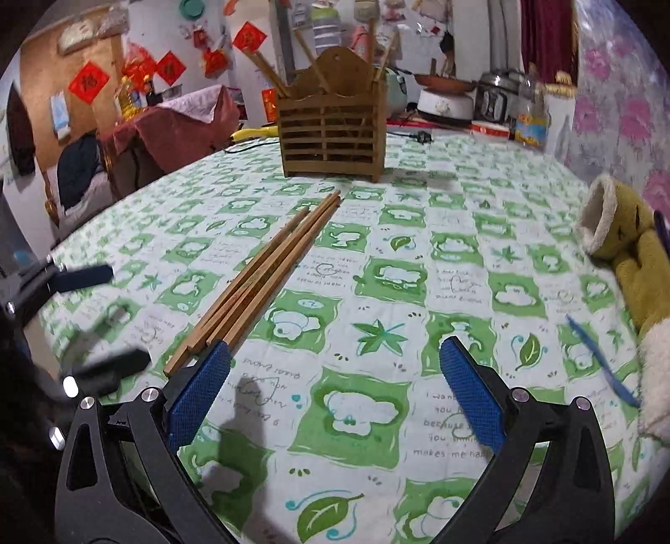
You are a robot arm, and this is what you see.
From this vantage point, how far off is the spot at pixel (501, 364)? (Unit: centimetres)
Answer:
About 10.9 cm.
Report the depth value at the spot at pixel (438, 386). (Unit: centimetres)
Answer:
About 10.6 cm.
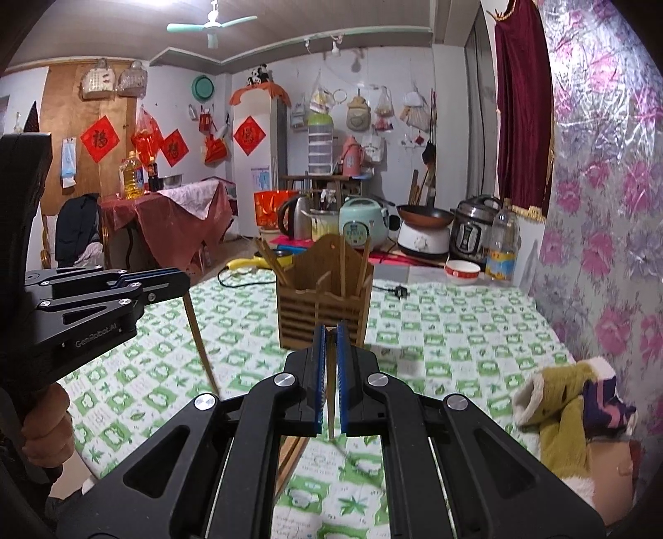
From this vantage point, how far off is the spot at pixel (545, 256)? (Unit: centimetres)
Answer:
About 57.1 cm.
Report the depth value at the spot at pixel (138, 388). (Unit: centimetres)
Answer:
About 26.6 cm.
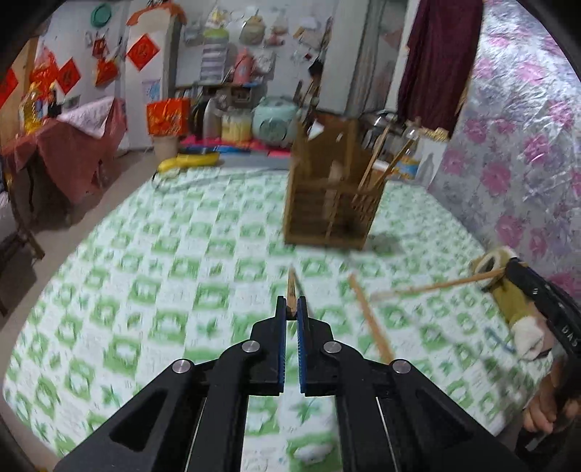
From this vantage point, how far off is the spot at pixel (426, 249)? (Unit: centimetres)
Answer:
About 41.9 cm.
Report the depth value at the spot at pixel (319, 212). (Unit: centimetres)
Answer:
About 33.6 cm.
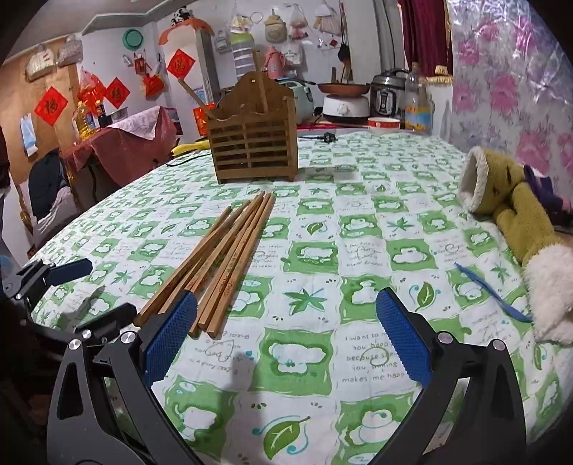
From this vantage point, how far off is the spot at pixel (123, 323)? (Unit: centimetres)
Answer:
About 11.6 cm.
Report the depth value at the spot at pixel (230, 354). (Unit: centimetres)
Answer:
About 11.7 cm.
